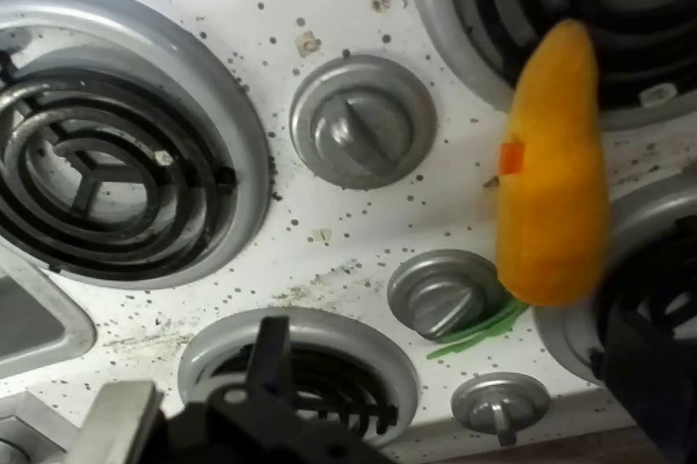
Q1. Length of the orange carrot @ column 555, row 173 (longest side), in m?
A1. roughly 0.10 m

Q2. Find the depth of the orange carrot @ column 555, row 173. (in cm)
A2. roughly 18 cm

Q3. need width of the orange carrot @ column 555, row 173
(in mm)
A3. roughly 33 mm

